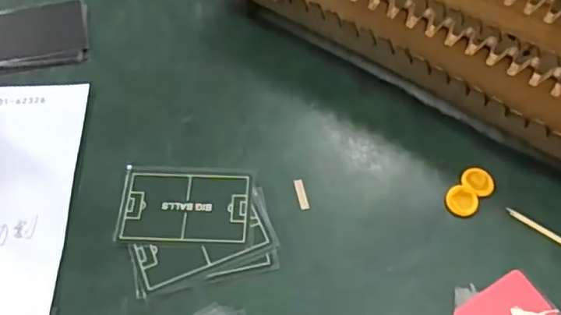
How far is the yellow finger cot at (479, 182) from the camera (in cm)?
36.9
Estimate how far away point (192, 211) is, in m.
0.36
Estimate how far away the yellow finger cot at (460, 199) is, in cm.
36.3
